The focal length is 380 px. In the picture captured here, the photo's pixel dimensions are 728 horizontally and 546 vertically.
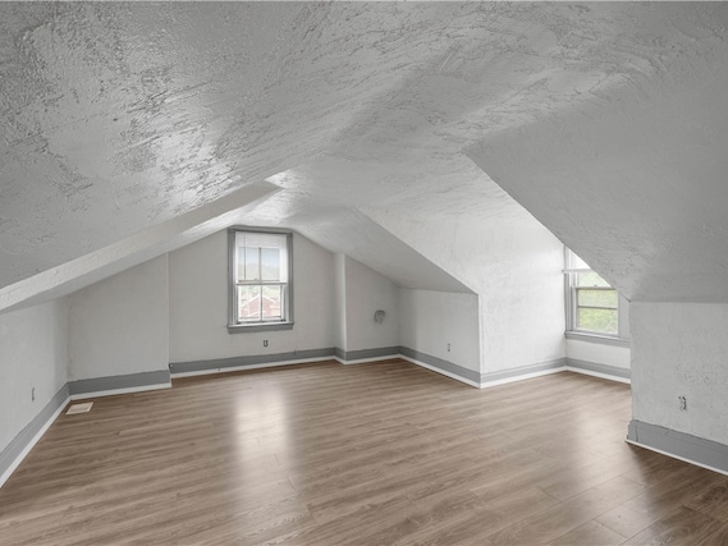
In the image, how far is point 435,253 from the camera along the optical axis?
4556 millimetres

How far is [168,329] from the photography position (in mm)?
5108

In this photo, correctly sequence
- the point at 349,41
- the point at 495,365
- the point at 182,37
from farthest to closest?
1. the point at 495,365
2. the point at 349,41
3. the point at 182,37

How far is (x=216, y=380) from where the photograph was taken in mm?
5431

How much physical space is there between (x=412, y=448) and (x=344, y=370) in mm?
2797

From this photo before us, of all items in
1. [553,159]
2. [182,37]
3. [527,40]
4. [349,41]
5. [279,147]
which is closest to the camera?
[182,37]

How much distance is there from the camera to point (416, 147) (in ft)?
7.36

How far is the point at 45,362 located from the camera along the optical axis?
3842mm

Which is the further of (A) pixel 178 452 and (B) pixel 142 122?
(A) pixel 178 452

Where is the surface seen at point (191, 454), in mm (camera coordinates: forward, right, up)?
(3178, -1415, -1494)

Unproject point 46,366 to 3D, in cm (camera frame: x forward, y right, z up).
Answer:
(389, -314, -93)

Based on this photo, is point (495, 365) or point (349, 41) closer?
point (349, 41)

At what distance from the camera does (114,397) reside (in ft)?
15.4

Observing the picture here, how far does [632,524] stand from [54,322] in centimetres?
529

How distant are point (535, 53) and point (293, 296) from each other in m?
5.57

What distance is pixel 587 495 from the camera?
94.7 inches

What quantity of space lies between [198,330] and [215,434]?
255 centimetres

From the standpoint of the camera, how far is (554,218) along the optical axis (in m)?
2.54

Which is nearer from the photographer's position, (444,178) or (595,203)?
(595,203)

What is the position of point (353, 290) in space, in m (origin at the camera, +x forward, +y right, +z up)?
(6.45, -0.16, -0.30)

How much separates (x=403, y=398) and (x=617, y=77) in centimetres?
383

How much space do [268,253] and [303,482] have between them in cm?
424

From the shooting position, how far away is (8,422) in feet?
9.76
